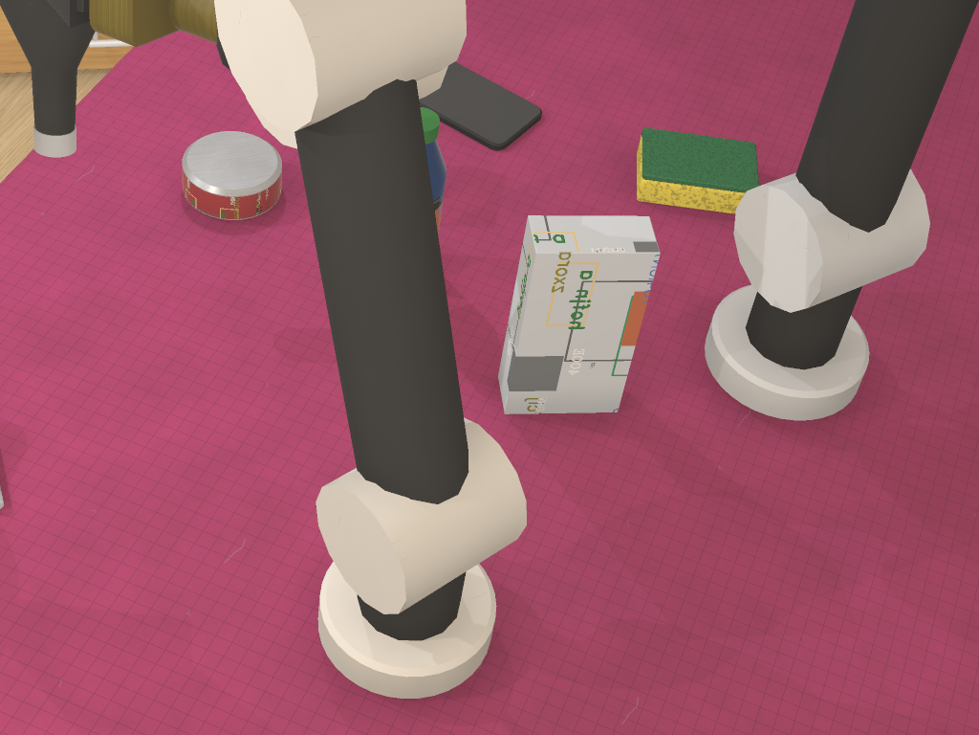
Q1. Estimate the distance that separates the sponge seen at x=694, y=170 and the box seen at x=576, y=313. Answer in a sentence.
A1. From the sponge seen at x=694, y=170 to the box seen at x=576, y=313 it is 32 cm.

Q2. Give me the direct distance from the can seen at x=231, y=175 to pixel x=881, y=568. Tell me briefly.
A2. The can seen at x=231, y=175 and pixel x=881, y=568 are 62 cm apart.

Q3. Find the depth of the box seen at x=576, y=313. Answer in a sentence.
A3. The distance from the camera to the box seen at x=576, y=313 is 123 cm.

Q4. In this picture, how far from the camera is pixel x=443, y=528? Tell me briefly.
A4. Pixel x=443, y=528 sits 102 cm from the camera.

Q5. From the camera, how far is the sponge seen at x=694, y=170? Answer in a sentence.
A5. The distance between the camera and the sponge seen at x=694, y=170 comes out to 149 cm.

